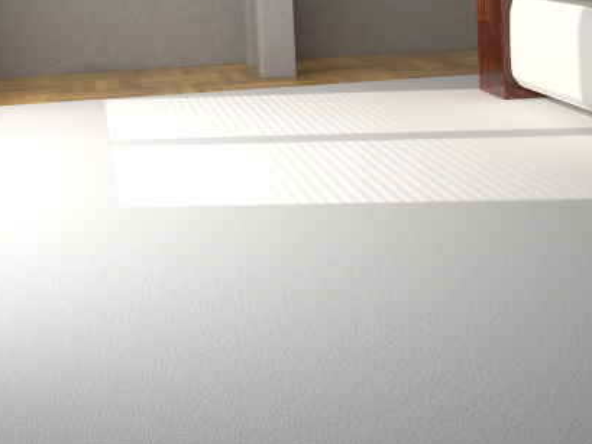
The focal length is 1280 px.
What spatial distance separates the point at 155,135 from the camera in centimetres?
584

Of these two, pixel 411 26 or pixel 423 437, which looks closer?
pixel 423 437

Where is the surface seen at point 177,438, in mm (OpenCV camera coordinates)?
(-225, 401, 2495)

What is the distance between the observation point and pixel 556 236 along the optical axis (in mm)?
3824

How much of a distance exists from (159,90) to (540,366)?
485 centimetres

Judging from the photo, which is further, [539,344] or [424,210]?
[424,210]

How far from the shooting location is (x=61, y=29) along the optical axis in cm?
833

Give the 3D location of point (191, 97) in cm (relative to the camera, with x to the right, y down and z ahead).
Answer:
(-57, -68, 700)

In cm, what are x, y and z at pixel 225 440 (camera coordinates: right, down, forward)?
(-13, 40, 248)

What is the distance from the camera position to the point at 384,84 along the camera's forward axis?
23.5 feet

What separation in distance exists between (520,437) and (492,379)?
29cm

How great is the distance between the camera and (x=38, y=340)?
3.08m

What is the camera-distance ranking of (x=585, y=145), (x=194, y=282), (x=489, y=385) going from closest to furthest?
(x=489, y=385) → (x=194, y=282) → (x=585, y=145)

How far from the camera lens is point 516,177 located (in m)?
4.64

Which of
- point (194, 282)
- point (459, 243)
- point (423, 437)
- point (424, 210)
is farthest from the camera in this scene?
point (424, 210)

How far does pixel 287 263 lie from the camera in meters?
3.64

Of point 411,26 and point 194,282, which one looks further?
point 411,26

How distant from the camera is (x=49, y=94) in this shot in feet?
24.2

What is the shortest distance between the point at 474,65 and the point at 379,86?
961mm

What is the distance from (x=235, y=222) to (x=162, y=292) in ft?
2.54

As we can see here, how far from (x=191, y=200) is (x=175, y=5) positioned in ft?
13.7

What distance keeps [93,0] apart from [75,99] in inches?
54.9

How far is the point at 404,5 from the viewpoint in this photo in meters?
8.68
